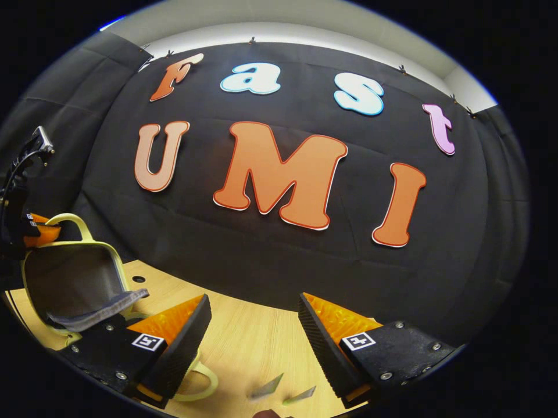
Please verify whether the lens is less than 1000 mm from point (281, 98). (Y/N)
Y
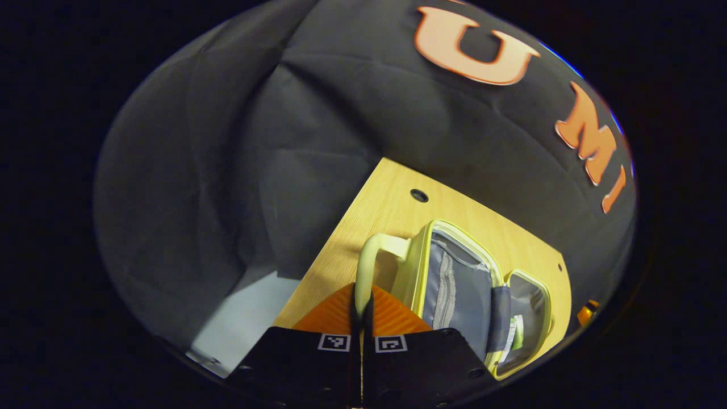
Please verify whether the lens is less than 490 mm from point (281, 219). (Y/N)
N
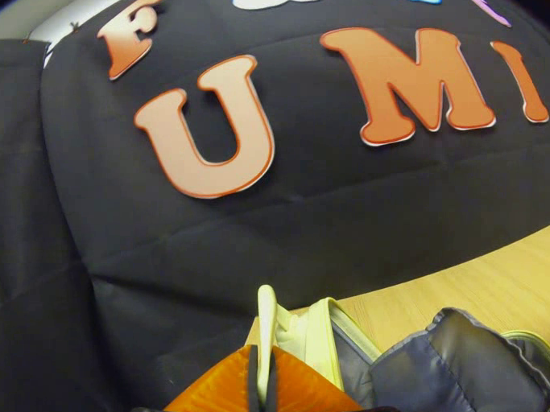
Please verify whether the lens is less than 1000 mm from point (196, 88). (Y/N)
Y
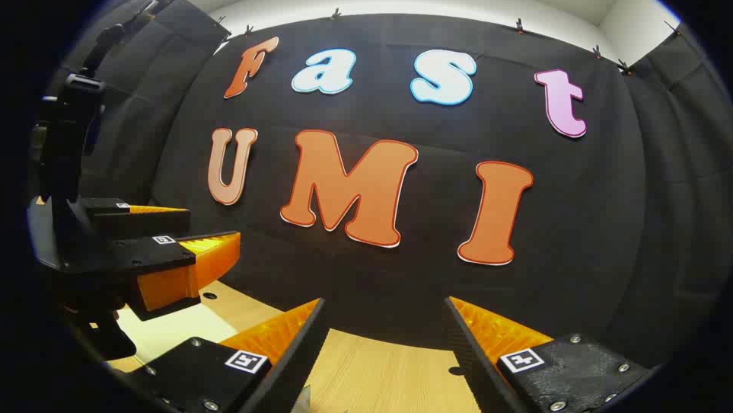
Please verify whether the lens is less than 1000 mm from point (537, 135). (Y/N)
Y
